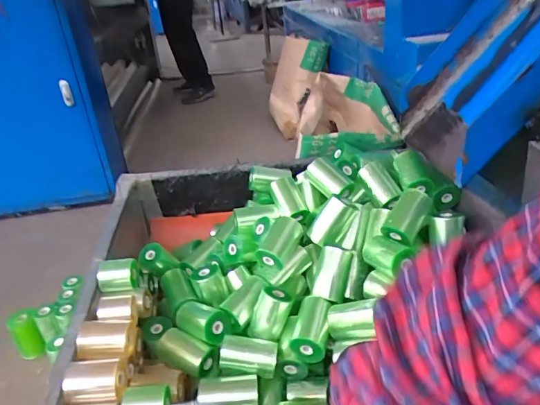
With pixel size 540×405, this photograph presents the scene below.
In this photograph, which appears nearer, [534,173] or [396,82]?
[534,173]

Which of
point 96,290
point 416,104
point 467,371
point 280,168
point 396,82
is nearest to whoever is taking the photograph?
point 467,371

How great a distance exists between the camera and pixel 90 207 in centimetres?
189.1

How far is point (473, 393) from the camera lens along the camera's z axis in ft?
0.79

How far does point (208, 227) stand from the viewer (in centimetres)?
136.1

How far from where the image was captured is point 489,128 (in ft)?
2.40

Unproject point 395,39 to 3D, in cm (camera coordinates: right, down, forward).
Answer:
(37.6, -48.9, 131.5)

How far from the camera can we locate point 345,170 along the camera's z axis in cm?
108.2

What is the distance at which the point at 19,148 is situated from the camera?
1662 millimetres

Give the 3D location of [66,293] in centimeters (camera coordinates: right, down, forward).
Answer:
(-51.4, 23.1, 111.5)

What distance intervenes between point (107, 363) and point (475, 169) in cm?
73.7

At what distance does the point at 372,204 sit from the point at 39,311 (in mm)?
850

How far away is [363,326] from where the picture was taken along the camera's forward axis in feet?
2.65

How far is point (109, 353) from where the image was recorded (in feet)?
2.58

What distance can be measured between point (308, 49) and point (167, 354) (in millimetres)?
1583

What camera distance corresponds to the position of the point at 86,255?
1435mm

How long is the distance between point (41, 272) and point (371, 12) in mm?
1637

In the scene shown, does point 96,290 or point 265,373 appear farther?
point 96,290

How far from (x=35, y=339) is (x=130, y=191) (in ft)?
1.48

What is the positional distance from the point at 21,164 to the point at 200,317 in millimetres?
1196

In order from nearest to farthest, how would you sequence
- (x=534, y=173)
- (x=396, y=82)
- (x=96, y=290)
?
(x=534, y=173), (x=96, y=290), (x=396, y=82)

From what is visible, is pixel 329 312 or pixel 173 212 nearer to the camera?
pixel 329 312

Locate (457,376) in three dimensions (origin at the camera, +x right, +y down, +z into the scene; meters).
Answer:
(0.106, 0.099, 0.249)
